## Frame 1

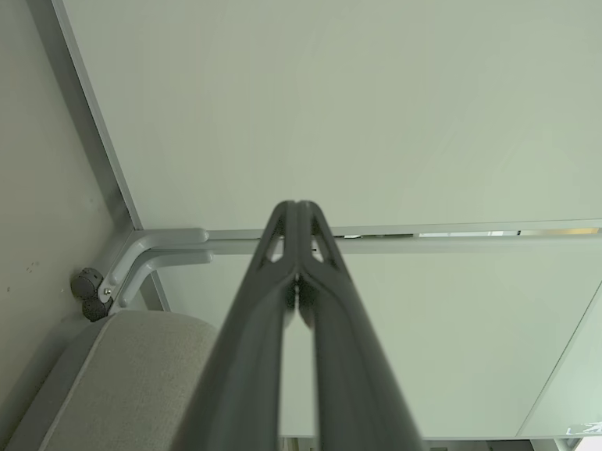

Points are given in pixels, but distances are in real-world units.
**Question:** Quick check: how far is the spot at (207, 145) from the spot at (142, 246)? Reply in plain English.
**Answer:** roughly 31.3 cm

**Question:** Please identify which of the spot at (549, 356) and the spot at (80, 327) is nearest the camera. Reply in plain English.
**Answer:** It's the spot at (80, 327).

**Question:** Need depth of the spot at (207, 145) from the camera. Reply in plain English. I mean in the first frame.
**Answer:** Close to 78.0 cm.

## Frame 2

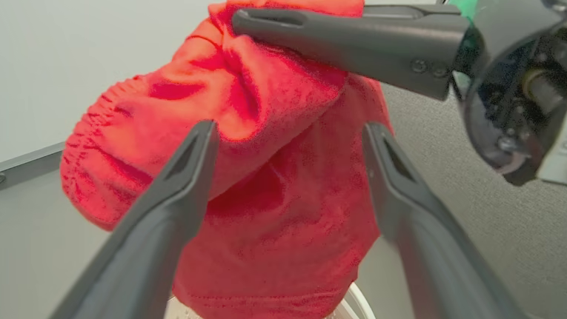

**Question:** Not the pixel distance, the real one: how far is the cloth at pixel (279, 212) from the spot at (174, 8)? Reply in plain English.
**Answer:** I get 70.8 cm.

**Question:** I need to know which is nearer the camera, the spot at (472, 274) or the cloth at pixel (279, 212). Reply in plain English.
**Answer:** The closer one is the spot at (472, 274).

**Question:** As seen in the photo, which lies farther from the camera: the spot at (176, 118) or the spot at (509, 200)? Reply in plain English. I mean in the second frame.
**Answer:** The spot at (509, 200) lies farther out.

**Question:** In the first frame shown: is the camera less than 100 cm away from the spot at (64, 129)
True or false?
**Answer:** true

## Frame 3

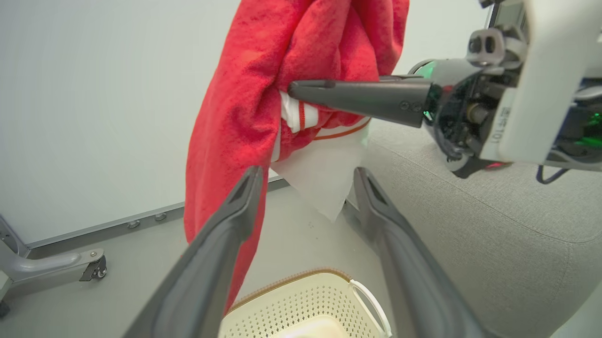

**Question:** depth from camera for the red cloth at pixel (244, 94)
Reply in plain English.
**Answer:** Its depth is about 13.0 cm.

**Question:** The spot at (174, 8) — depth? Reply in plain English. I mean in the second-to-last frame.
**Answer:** Roughly 73.0 cm from the viewpoint.

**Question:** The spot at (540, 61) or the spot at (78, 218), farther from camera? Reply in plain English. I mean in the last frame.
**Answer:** The spot at (78, 218) is more distant.

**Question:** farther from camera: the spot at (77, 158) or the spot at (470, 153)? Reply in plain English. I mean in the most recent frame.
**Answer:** The spot at (77, 158).

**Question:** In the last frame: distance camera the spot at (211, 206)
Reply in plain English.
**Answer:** Roughly 15.2 cm from the viewpoint.

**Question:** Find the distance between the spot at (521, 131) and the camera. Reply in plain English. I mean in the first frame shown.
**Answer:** The camera is 74.7 cm from the spot at (521, 131).

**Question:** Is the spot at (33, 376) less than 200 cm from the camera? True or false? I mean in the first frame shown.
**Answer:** true

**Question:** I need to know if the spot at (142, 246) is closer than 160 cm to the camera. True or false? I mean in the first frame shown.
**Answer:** true

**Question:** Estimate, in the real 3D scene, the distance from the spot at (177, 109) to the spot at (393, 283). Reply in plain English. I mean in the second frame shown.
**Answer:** I'd say 61.1 cm.

